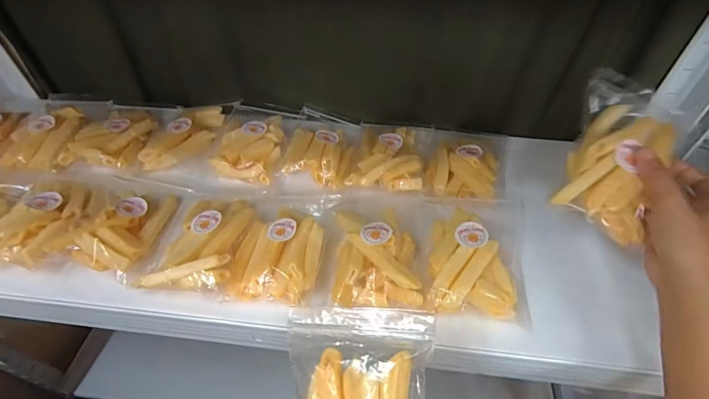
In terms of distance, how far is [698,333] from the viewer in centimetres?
24.6

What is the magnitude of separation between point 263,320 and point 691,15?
20.26 inches

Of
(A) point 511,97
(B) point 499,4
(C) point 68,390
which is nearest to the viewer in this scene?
(B) point 499,4

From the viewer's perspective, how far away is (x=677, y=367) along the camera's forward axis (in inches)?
10.00

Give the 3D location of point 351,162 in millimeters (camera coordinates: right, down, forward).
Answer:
(-4, -45, 441)

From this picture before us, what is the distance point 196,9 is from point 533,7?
393mm

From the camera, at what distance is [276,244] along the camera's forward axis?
348 mm

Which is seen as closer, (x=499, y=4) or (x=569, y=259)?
(x=569, y=259)

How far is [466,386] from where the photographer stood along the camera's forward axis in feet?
2.21

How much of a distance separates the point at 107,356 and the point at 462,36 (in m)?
0.86

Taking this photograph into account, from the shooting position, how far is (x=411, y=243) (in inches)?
14.14

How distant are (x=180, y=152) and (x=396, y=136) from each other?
26.3 centimetres

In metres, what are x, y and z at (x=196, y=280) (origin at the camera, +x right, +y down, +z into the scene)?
(-0.136, 0.070, 0.316)

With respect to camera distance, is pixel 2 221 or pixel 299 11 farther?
pixel 299 11

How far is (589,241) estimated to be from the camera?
15.01 inches

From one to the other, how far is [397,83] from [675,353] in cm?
39.4

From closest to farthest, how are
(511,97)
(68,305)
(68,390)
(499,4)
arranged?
(68,305) < (499,4) < (511,97) < (68,390)

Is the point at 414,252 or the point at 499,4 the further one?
the point at 499,4

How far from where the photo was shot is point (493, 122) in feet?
1.59

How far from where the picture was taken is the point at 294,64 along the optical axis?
1.691 ft

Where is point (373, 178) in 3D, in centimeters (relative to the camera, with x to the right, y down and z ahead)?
(2.1, -2.4, 41.1)

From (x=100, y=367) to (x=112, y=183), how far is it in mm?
524

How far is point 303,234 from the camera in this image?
1.167ft
